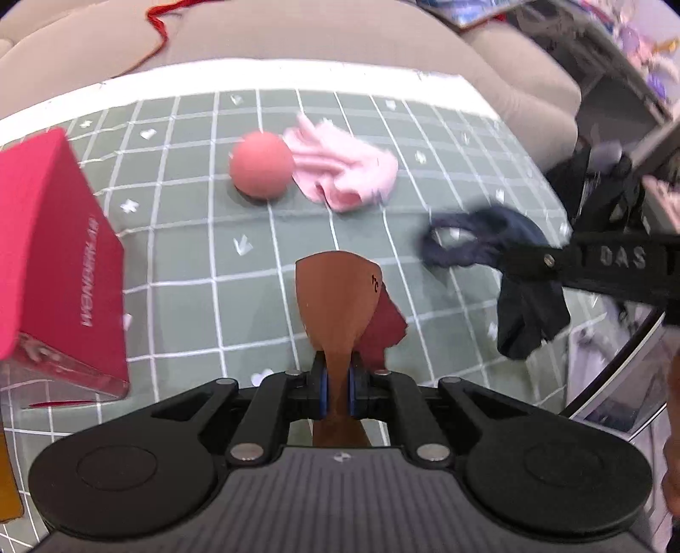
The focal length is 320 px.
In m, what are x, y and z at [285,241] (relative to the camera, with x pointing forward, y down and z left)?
(0.239, -0.032, 0.043)

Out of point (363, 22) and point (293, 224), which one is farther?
point (363, 22)

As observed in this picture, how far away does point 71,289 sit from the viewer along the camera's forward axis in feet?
0.358

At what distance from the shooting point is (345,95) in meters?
0.348

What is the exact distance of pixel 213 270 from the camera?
0.707 feet

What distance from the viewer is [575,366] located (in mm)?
249

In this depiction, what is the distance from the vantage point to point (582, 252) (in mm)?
98

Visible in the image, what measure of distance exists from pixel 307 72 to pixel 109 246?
338 millimetres

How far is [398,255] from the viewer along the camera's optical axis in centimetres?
25.9

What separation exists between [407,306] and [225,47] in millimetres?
476

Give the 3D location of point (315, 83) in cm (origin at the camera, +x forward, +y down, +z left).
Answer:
(34.8, -25.8, 3.3)

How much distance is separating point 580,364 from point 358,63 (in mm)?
517

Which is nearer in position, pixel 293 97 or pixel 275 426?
pixel 275 426

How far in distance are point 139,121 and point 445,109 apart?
40.2 centimetres

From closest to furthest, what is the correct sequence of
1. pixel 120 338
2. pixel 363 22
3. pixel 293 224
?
pixel 120 338
pixel 293 224
pixel 363 22

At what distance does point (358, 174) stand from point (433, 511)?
0.253m

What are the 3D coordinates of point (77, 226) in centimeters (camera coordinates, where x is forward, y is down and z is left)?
(12.1, -3.0, 13.8)

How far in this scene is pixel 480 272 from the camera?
27.4cm

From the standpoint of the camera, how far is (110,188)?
22.0 cm

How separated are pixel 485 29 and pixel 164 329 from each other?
107.5 centimetres

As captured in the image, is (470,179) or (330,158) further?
(470,179)

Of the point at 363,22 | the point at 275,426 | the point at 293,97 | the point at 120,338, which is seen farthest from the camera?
the point at 363,22

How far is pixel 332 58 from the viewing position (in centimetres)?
40.8
